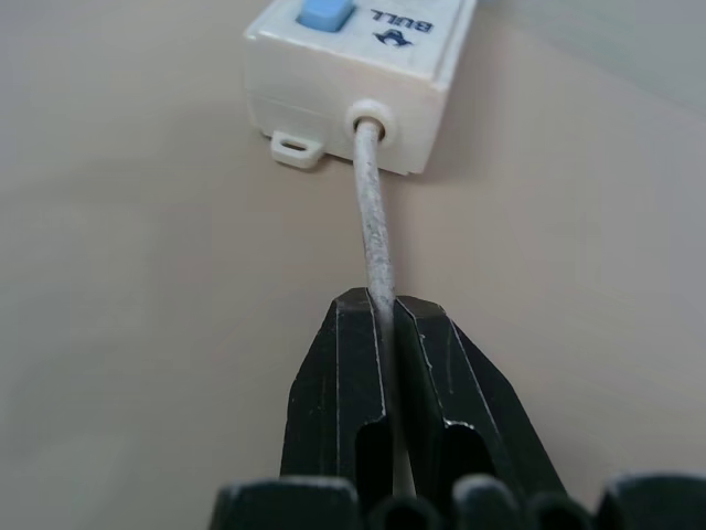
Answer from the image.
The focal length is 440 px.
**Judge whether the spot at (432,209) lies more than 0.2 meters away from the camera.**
No

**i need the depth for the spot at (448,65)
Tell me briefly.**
Roughly 0.131 meters.

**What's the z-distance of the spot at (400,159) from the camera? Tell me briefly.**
0.141 meters, roughly.

